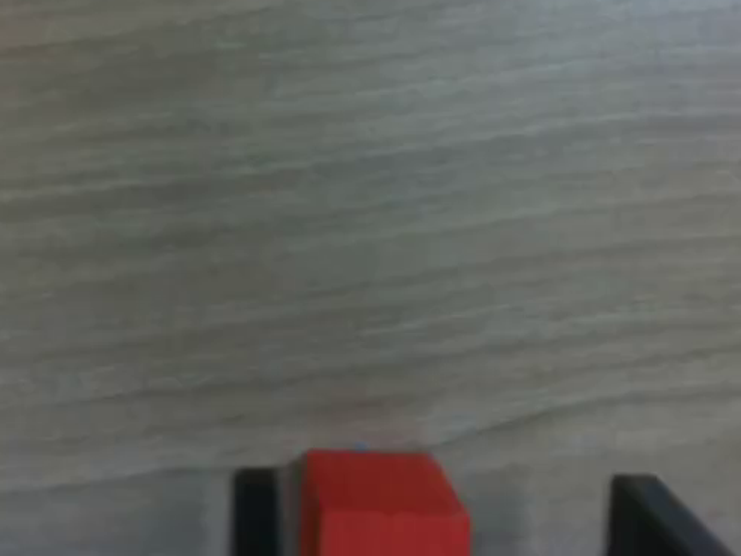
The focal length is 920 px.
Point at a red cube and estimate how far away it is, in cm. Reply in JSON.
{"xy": [371, 504], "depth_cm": 15.2}
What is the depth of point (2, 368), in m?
0.171
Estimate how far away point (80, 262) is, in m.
0.170
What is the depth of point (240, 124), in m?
0.168
